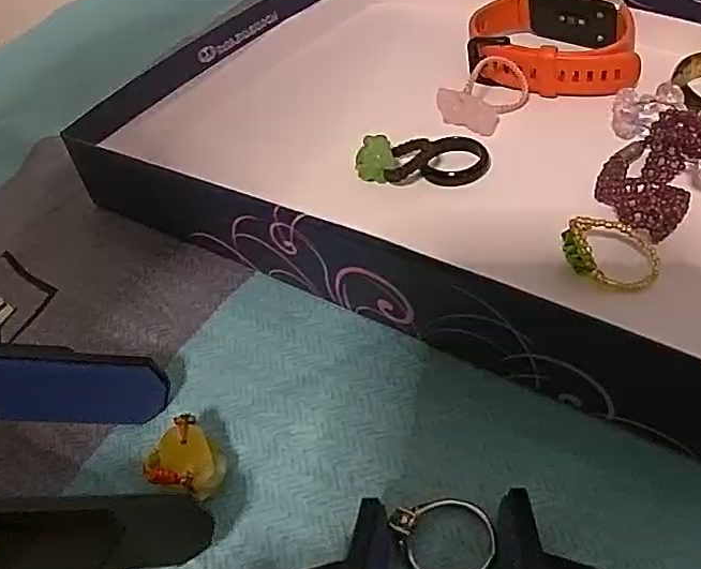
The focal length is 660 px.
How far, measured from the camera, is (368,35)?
291 mm

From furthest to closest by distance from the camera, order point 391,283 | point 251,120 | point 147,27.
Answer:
point 147,27 → point 251,120 → point 391,283

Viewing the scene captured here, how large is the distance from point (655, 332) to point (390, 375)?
65mm

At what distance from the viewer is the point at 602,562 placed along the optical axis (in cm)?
11.1

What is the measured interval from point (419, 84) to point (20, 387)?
0.594 ft

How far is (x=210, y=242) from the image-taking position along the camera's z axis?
19.6 cm

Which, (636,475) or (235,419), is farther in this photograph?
(235,419)

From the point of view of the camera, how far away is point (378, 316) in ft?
0.534

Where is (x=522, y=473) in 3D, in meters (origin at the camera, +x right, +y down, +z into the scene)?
(0.035, 0.039, 0.129)

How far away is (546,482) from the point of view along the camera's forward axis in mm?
126

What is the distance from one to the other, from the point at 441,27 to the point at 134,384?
213 millimetres

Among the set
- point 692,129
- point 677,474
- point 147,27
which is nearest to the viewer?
point 677,474

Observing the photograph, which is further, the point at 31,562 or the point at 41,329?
the point at 41,329

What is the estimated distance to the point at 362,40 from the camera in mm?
289

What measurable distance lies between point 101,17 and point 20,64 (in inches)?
2.75

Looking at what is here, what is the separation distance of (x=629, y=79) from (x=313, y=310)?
14.3cm

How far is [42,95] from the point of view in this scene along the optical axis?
34.4 cm

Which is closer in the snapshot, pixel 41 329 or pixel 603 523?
pixel 603 523

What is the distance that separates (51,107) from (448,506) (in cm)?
30.6

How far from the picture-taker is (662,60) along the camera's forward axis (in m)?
0.229

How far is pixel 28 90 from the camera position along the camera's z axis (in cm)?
35.7

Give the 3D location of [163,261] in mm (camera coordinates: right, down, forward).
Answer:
(-60, -8, 204)

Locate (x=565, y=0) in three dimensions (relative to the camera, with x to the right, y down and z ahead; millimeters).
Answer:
(84, -120, 244)
